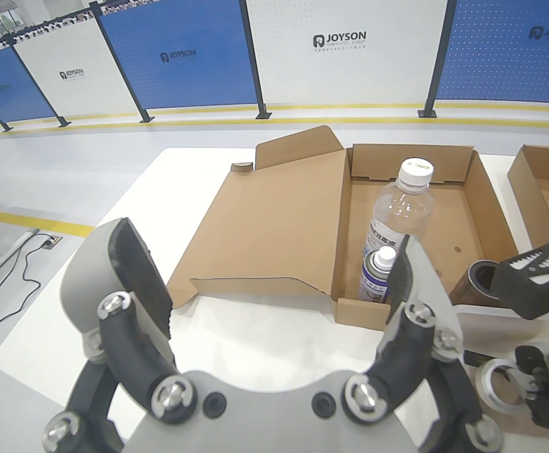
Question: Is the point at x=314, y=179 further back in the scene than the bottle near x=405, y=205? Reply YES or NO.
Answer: YES

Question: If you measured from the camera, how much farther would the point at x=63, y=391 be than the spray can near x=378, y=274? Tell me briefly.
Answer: Close to 5.4cm.

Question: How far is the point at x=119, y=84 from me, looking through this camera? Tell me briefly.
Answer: Close to 274.2cm.

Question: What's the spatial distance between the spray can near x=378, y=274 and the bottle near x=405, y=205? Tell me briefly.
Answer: My estimate is 7.8cm.

